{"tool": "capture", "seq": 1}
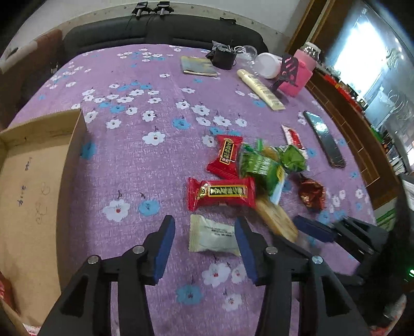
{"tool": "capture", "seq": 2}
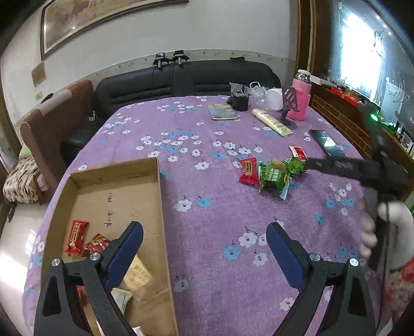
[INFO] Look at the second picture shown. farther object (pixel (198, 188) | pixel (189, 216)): Pixel (198, 188)
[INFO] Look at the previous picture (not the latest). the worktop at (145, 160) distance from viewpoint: 16.2 centimeters
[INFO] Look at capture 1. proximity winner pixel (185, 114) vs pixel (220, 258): Pixel (220, 258)
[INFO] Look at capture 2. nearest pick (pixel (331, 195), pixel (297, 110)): Pixel (331, 195)
